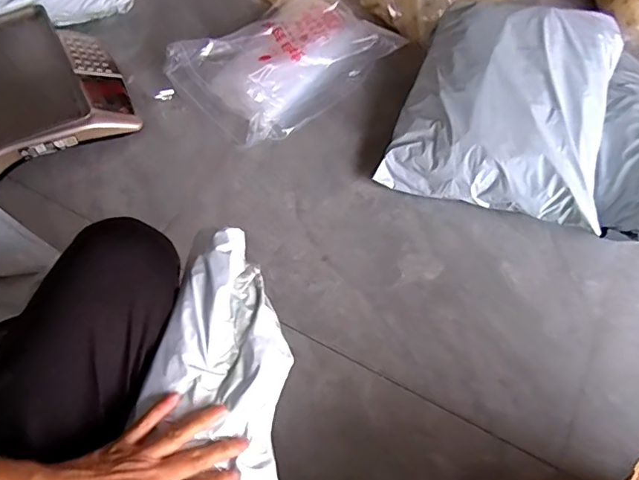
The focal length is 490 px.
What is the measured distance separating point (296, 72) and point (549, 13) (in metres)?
0.482

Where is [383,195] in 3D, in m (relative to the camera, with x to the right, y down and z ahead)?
(0.124, -0.086, 0.982)

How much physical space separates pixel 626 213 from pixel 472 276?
0.299 m

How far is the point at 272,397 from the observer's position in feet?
1.553

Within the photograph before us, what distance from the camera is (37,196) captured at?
938 mm

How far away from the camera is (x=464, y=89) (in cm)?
94.7

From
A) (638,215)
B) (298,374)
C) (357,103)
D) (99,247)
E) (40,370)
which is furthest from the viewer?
(357,103)

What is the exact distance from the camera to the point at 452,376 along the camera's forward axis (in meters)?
0.852

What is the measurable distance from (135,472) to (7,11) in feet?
3.201

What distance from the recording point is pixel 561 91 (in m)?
0.930

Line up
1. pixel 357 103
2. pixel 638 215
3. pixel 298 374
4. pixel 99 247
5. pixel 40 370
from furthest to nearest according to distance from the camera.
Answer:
pixel 357 103 → pixel 638 215 → pixel 298 374 → pixel 99 247 → pixel 40 370

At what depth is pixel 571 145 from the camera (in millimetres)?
911

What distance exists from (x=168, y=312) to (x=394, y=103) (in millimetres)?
774

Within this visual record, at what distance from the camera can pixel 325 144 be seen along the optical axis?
1.032 metres

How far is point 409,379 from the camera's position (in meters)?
0.836

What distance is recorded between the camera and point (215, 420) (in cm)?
41.5

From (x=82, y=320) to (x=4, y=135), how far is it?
0.692m

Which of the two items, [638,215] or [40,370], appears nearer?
[40,370]

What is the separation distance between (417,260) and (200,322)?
21.77 inches

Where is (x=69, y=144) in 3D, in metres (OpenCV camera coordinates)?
(-0.480, -0.183, 0.910)

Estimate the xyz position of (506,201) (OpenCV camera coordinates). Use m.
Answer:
(0.341, -0.069, 0.936)

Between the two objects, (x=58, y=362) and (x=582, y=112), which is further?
(x=582, y=112)

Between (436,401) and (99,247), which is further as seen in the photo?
(436,401)
